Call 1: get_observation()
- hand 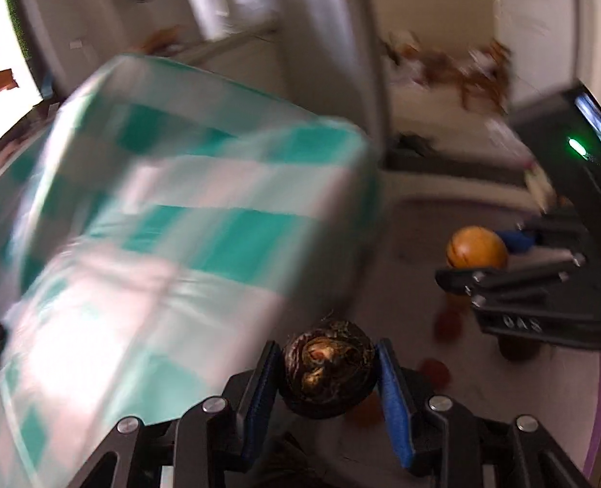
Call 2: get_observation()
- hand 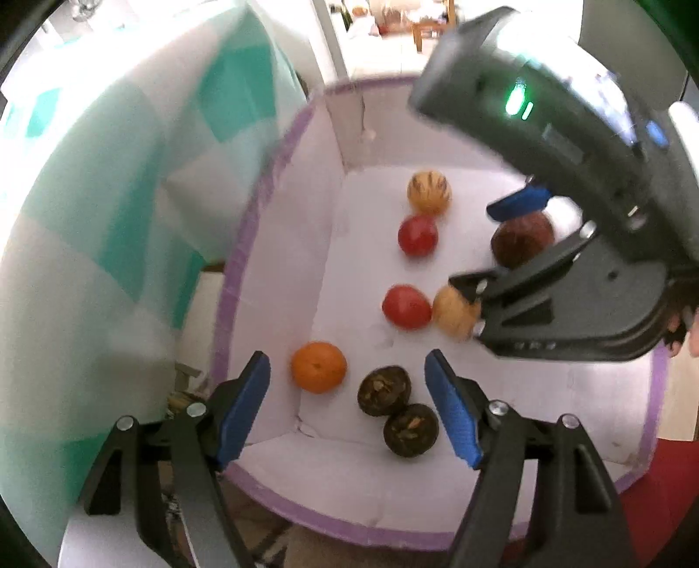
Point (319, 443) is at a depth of 18.4 cm.
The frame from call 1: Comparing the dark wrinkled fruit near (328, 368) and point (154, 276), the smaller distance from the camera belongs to the dark wrinkled fruit near (328, 368).
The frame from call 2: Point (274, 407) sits 17.2 cm from the camera.
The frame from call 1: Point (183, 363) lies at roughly 13.7 cm from the camera.
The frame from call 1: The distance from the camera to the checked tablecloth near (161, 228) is 23.1 cm.
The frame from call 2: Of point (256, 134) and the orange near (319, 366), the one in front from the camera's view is point (256, 134).
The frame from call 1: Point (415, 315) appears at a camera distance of 35.9 cm.
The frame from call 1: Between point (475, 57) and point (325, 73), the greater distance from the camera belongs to point (475, 57).
